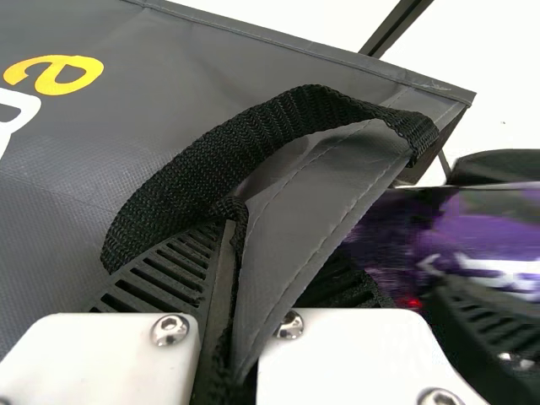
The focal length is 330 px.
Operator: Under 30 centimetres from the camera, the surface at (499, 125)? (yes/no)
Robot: no
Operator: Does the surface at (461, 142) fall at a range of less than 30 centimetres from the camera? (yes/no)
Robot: no
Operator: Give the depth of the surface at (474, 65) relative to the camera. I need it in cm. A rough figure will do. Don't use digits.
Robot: forty-nine centimetres
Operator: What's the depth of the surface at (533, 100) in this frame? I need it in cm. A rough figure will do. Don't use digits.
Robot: sixty-one centimetres
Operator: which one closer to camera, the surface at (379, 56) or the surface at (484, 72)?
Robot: the surface at (379, 56)
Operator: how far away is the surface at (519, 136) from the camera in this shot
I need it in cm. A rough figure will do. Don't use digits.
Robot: sixty-six centimetres
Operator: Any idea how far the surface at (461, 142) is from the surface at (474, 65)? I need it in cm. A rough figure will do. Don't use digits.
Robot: thirteen centimetres
